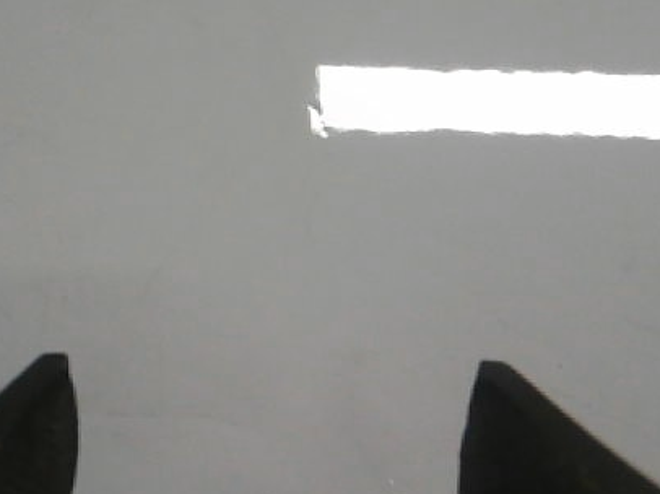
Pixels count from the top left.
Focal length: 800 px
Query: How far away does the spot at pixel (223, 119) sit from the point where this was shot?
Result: 204 mm
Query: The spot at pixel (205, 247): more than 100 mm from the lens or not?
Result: Yes
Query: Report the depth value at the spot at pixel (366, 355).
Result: 198 mm
